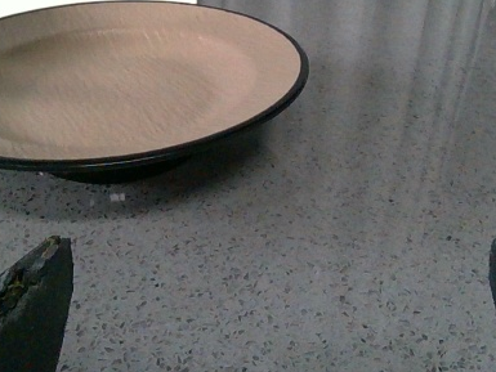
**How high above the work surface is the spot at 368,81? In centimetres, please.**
~0.0 cm

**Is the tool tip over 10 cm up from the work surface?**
no

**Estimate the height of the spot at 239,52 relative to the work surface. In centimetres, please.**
~3.9 cm

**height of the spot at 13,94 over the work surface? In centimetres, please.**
~2.5 cm

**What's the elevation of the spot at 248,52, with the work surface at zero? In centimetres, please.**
~4.1 cm

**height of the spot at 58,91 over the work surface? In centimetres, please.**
~2.2 cm

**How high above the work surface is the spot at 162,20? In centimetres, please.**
~4.5 cm

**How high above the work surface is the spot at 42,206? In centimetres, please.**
~0.0 cm

